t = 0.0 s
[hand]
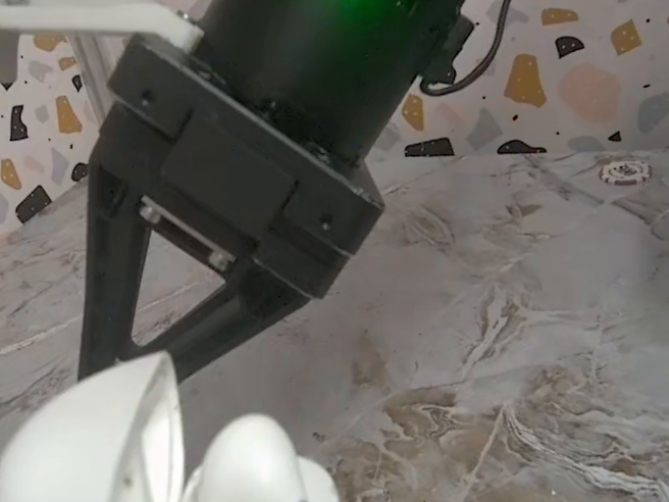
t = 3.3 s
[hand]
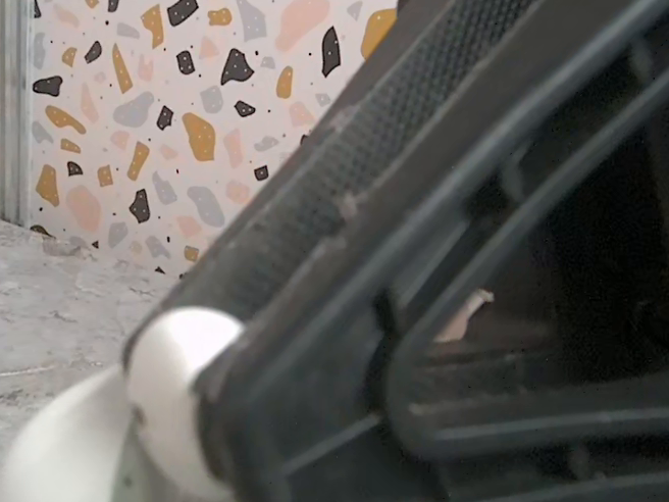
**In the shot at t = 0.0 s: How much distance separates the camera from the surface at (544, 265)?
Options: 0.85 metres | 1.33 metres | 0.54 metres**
0.54 metres

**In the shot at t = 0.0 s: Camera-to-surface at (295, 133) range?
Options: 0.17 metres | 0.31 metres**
0.17 metres

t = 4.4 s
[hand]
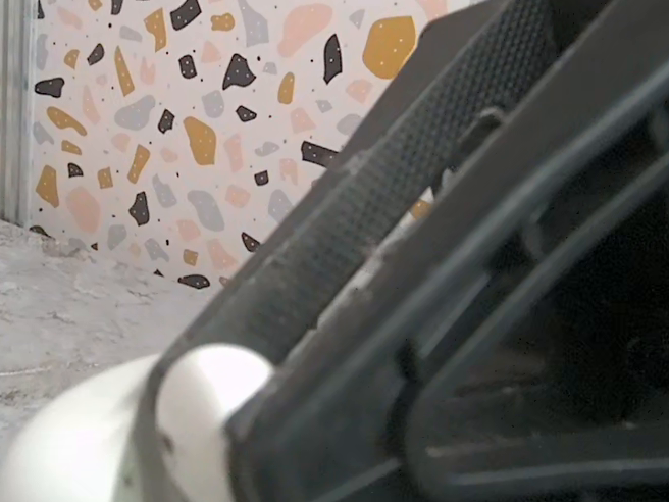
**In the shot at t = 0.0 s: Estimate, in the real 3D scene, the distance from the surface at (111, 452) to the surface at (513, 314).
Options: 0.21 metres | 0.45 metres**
0.45 metres

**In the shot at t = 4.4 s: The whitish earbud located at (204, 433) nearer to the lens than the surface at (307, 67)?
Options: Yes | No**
Yes

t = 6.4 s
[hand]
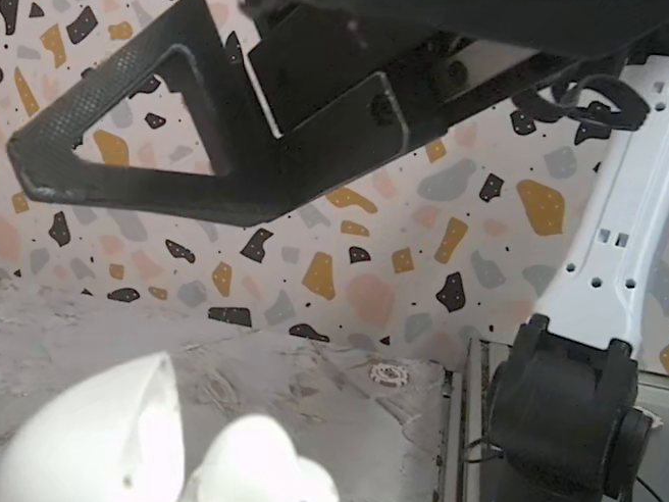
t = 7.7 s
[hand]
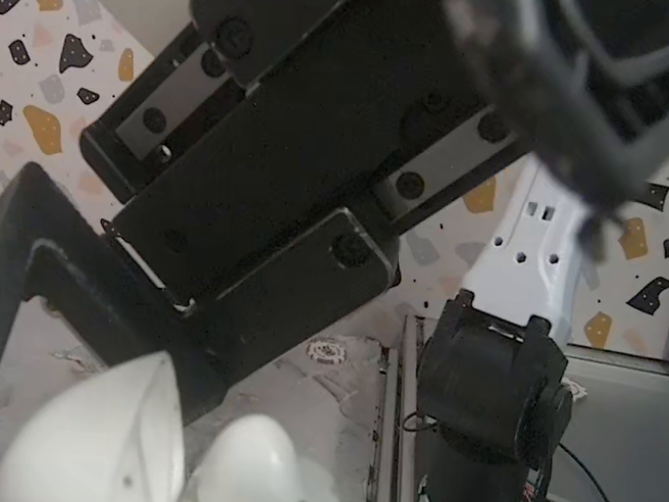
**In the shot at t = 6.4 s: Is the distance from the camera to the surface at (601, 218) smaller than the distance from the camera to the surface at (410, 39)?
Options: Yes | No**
No

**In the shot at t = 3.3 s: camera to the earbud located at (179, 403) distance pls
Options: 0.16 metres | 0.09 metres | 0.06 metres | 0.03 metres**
0.06 metres

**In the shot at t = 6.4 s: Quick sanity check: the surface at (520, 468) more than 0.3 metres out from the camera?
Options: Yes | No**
Yes

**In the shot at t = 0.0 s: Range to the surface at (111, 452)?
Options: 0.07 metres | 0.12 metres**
0.07 metres

